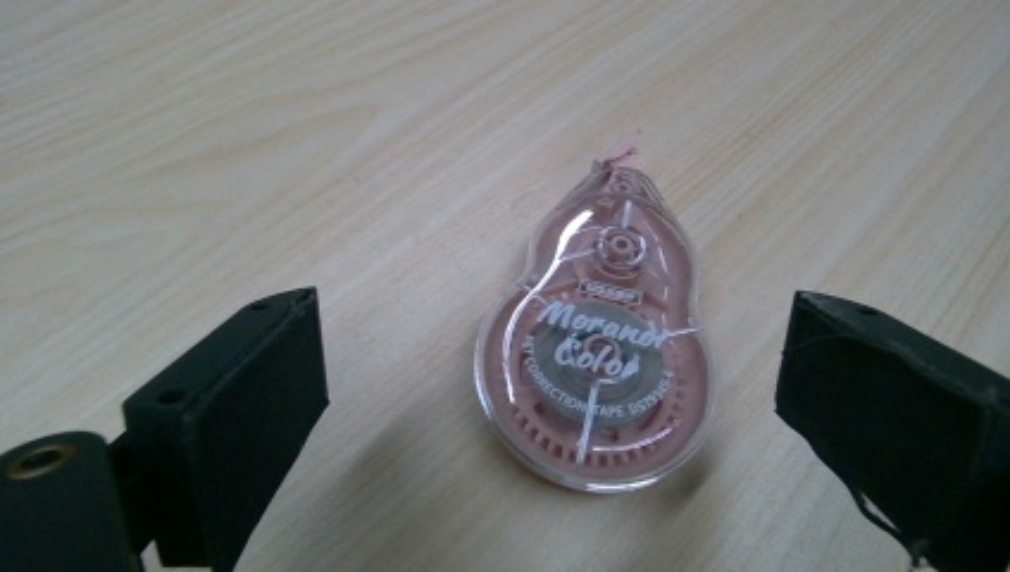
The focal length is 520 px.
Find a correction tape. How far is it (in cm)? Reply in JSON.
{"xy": [594, 389], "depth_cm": 11.2}
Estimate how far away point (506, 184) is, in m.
0.152
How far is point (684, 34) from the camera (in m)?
0.191
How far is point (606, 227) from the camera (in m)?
0.131
